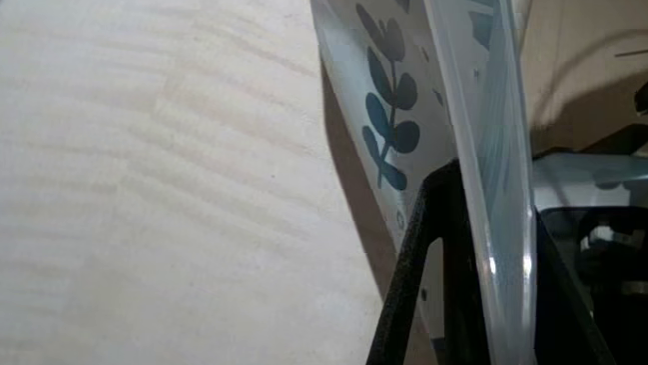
range to the surface at x=198, y=364: 222 mm
range to the surface at x=262, y=249: 236 mm
range to the surface at x=256, y=172: 248 mm
range to the surface at x=114, y=297: 232 mm
range to the surface at x=173, y=246: 238 mm
range to the surface at x=99, y=181: 250 mm
Euclidean the surface at x=114, y=297–the surface at x=257, y=58: 105 mm
camera depth of the surface at x=257, y=58: 267 mm
